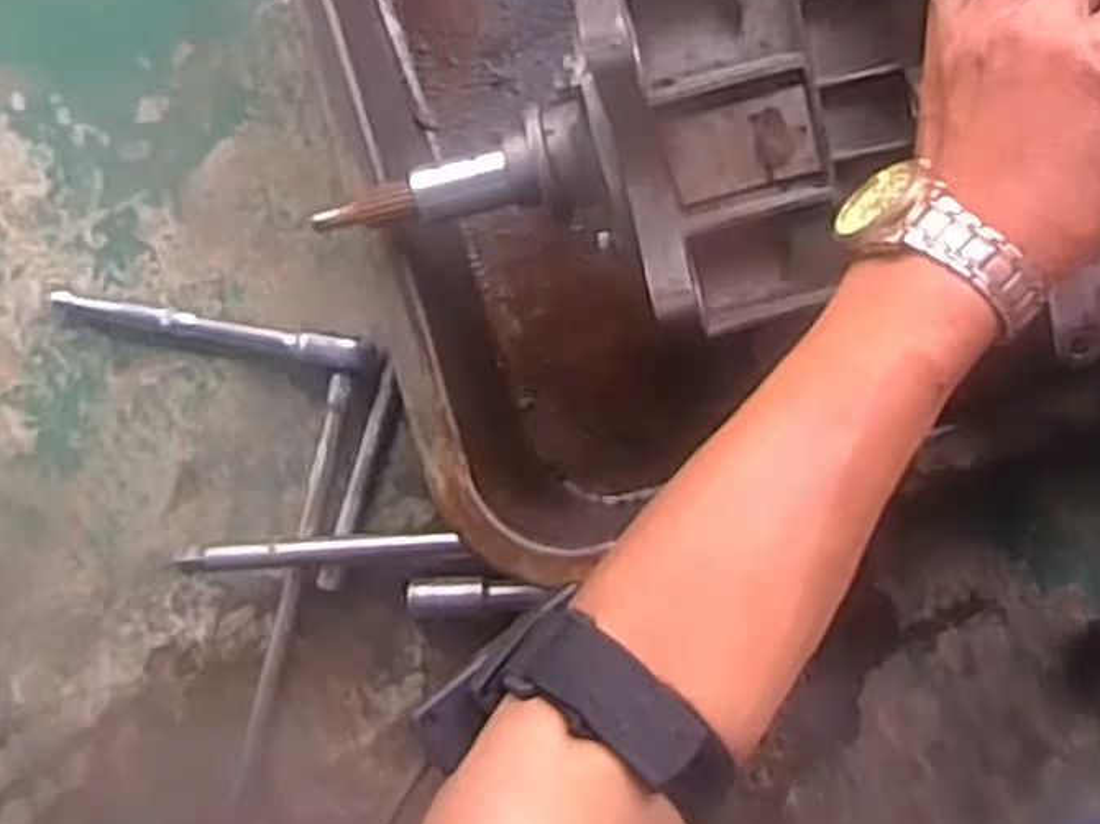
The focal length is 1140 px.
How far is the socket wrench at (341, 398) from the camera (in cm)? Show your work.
Edges: (55, 290), (249, 794)
Real size across the view ≈ 30.4 cm
Apparent size = √((249 - 55)² + (794 - 290)²) = 540 px
Depth = focal length · real size / apparent size = 1140 · 30.4 / 540 = 64.2 cm
